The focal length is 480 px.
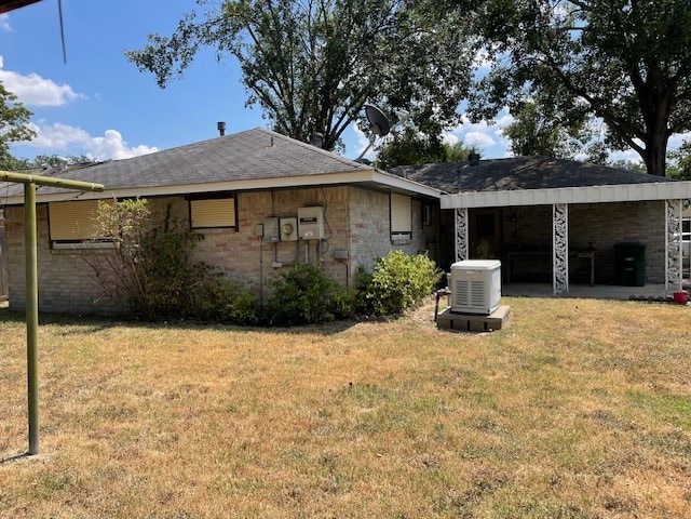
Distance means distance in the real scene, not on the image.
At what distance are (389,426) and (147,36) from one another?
21932 mm

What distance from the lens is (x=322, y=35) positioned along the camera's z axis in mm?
21500

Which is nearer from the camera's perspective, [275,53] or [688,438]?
[688,438]

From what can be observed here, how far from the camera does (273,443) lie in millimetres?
3352

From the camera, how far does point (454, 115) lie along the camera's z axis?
2027cm

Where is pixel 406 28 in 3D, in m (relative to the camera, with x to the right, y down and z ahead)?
(2.54, -9.61, 20.14)

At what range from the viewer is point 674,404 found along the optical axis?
154 inches

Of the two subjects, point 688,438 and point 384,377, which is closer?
point 688,438

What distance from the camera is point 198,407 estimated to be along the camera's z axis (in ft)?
13.5

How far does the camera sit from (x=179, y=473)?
2.96 m

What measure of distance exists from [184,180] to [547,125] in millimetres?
18558

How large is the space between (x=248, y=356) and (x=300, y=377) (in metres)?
1.16

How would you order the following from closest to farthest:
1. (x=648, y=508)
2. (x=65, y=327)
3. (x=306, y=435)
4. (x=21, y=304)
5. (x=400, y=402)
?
(x=648, y=508) → (x=306, y=435) → (x=400, y=402) → (x=65, y=327) → (x=21, y=304)

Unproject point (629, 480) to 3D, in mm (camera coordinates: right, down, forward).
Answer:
(1620, 1257, 2752)

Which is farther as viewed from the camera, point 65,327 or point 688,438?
point 65,327

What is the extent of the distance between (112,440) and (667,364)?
208 inches

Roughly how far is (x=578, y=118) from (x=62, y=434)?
69.5ft

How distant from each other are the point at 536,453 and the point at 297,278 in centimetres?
535

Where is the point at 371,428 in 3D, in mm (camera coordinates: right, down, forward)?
(195, 1247, 3568)

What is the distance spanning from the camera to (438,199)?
12.5 m

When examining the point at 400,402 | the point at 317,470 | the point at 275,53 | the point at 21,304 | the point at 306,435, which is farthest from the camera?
the point at 275,53

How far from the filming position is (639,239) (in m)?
12.9

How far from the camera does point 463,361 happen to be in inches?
210
